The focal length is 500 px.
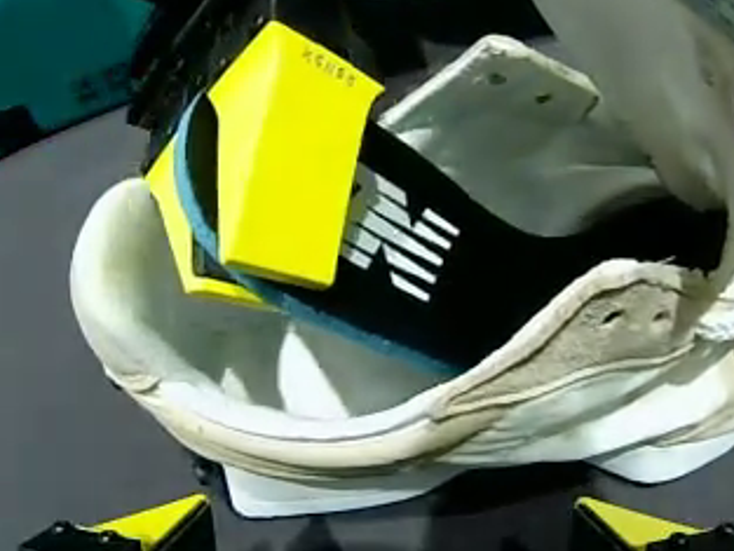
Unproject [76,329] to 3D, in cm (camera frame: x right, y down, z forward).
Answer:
(-15.9, 2.5, 23.6)

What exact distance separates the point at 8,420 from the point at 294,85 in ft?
0.849

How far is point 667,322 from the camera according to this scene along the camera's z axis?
85 millimetres

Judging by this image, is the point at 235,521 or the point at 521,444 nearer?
the point at 521,444

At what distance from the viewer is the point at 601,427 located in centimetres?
11.5

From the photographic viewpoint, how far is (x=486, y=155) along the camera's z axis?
141 mm

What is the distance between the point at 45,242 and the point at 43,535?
0.913ft

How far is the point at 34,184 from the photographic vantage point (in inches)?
12.68

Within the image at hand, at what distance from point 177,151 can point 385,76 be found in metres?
0.244

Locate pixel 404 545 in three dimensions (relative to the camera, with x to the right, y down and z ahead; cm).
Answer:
(1.2, 9.5, 15.6)

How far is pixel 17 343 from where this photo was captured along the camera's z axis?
241 mm

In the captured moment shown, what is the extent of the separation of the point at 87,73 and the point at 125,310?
1.040 feet

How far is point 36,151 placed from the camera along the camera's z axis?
34.9 centimetres

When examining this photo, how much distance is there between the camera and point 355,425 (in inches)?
3.88

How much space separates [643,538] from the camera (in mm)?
74

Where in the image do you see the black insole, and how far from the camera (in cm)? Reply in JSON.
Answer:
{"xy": [397, 249], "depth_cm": 10.0}

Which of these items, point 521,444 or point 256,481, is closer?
point 521,444

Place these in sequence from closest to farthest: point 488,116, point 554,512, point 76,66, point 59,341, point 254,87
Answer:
1. point 254,87
2. point 488,116
3. point 554,512
4. point 59,341
5. point 76,66
